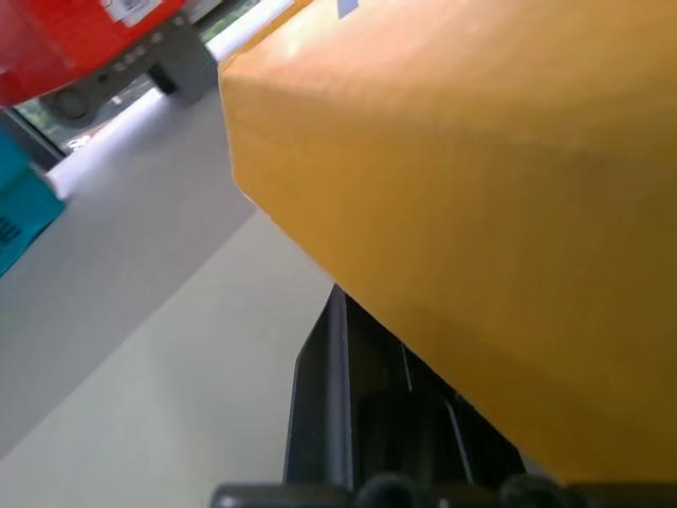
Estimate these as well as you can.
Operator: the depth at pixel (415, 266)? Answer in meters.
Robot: 0.064 meters
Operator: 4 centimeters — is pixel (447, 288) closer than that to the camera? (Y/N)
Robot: N
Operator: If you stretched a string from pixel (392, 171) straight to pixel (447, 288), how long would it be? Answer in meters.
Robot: 0.019 meters
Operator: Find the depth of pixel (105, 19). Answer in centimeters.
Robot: 25.4 centimeters
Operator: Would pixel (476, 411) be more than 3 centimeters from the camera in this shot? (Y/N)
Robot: Y
